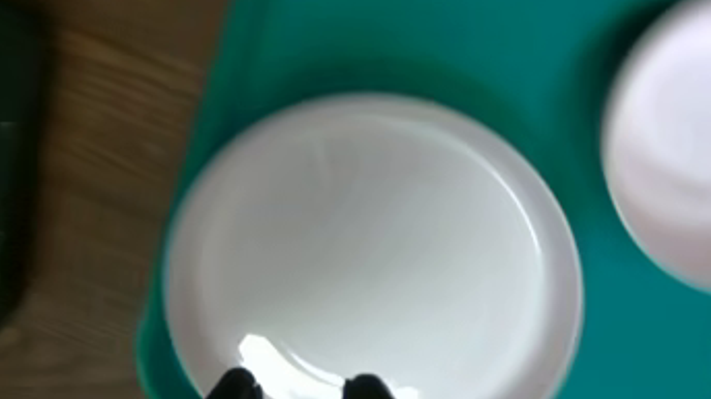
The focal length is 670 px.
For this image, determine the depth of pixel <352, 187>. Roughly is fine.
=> 31 cm
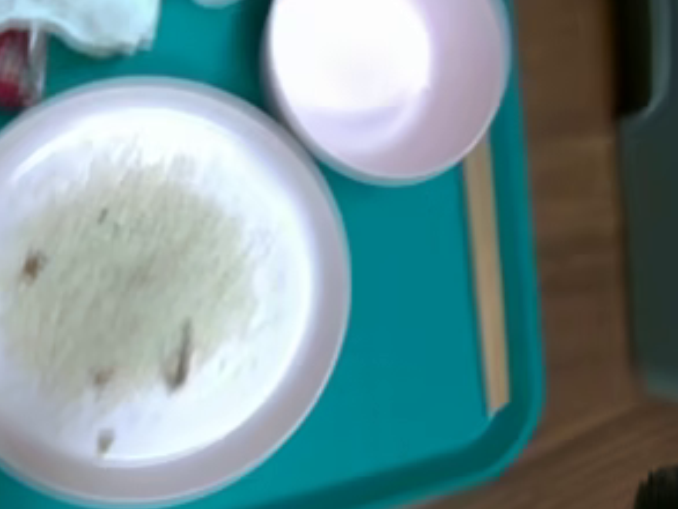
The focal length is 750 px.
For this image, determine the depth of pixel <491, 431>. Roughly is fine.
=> 43 cm
